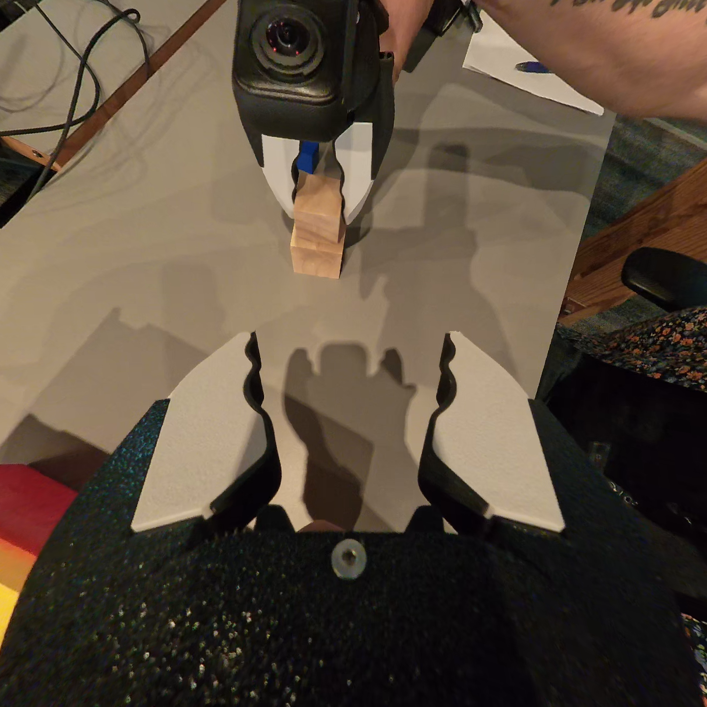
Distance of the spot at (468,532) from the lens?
6.6 centimetres
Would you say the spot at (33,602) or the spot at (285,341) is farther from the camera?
The spot at (285,341)
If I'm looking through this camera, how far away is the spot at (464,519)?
6.7 centimetres
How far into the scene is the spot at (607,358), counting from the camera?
39.8 centimetres
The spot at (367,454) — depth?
29.2 centimetres
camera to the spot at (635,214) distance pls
83.5 centimetres
